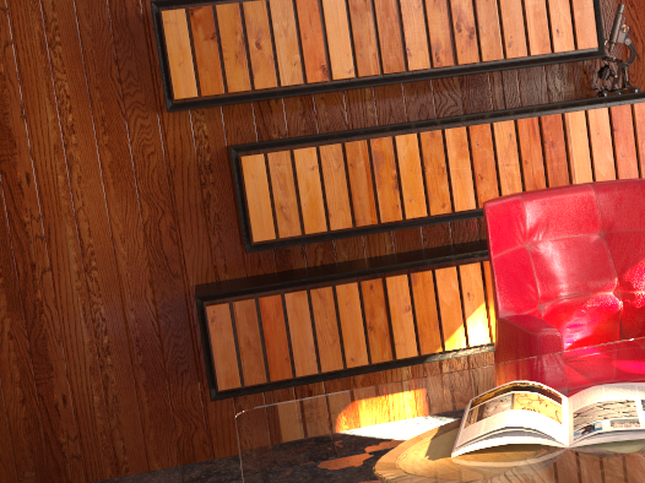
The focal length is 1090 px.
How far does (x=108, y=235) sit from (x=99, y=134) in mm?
385

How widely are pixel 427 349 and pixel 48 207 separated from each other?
1511 millimetres

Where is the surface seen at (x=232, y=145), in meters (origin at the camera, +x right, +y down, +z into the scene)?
(-0.34, -0.37, 4.16)

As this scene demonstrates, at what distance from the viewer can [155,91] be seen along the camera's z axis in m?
4.18

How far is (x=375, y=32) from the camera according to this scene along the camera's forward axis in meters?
3.96

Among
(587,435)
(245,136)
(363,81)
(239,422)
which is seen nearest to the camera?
(587,435)

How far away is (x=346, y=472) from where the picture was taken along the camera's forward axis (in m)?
1.96

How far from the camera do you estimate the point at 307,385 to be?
4358mm

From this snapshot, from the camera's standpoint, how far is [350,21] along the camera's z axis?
155 inches

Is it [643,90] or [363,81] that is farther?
[643,90]

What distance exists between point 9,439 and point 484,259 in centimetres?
191

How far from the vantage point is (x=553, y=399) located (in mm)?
2130

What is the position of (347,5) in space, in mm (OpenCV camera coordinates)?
(92, -858, 3937)

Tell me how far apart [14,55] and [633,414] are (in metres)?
2.92

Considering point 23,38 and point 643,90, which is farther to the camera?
point 643,90

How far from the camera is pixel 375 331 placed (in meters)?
4.04

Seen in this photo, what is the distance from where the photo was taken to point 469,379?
8.09 feet

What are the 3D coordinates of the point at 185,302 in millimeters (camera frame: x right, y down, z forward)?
(-521, 232, 4274)

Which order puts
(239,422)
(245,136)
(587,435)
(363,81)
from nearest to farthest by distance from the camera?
(587,435)
(239,422)
(363,81)
(245,136)

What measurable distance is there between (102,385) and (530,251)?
1.84 m

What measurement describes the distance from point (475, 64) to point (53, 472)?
222 centimetres

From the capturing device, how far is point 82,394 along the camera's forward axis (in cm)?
427

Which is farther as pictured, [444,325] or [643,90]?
[643,90]
